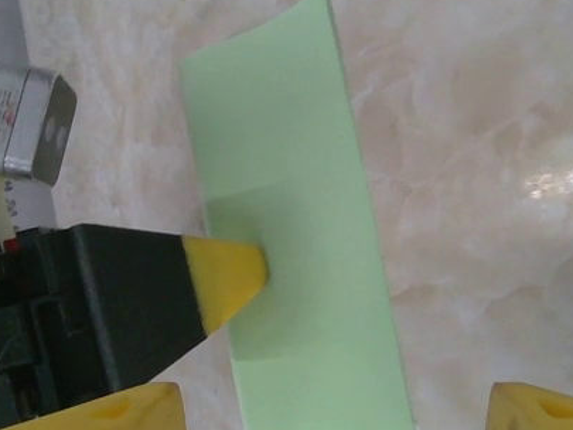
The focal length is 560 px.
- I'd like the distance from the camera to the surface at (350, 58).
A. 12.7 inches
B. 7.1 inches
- B
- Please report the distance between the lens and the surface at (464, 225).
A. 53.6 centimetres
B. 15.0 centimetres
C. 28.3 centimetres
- B
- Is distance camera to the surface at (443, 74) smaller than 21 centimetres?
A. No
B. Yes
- B
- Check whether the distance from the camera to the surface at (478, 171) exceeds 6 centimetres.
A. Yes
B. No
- A
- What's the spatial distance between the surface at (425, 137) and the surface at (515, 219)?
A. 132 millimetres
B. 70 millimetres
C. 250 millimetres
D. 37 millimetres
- D
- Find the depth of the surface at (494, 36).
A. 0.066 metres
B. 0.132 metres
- B
